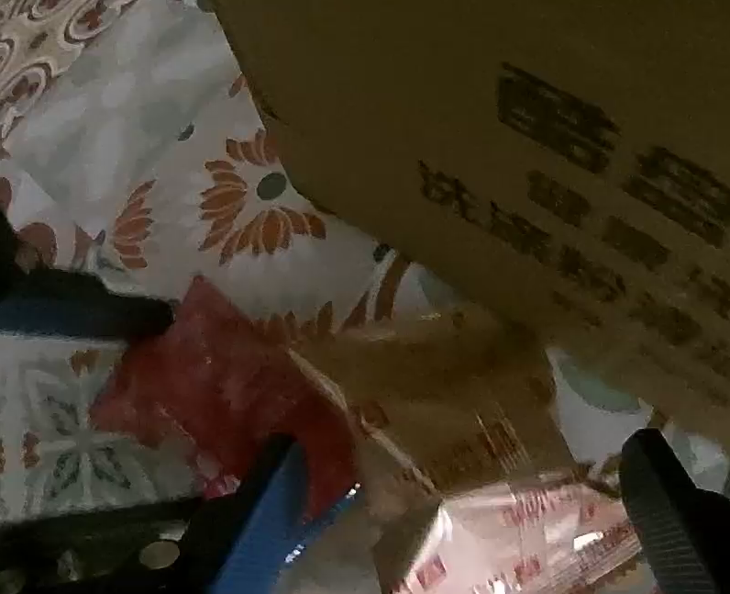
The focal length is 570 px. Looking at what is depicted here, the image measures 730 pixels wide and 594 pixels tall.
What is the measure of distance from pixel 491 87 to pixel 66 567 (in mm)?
119

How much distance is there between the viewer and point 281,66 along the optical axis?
101 millimetres

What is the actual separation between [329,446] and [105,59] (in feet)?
0.651

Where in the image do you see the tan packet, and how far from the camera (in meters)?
[489,457], 0.102 meters

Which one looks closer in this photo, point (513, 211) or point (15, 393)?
point (513, 211)

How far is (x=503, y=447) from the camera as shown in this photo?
0.104m

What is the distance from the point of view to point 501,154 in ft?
0.256

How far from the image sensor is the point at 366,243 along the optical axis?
16.2cm

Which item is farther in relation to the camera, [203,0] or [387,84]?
[203,0]

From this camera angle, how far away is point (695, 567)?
0.067 m

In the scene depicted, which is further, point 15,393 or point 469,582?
point 15,393

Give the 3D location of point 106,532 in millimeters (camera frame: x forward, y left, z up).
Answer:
(109, 59, -51)

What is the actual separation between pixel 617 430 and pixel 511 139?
0.308ft

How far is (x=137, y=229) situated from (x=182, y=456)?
77mm

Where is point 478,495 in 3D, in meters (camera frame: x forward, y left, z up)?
(0.097, -0.020, -0.036)

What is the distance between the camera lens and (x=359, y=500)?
13.9cm

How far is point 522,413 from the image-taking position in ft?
0.368

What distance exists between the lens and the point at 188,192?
0.597 feet
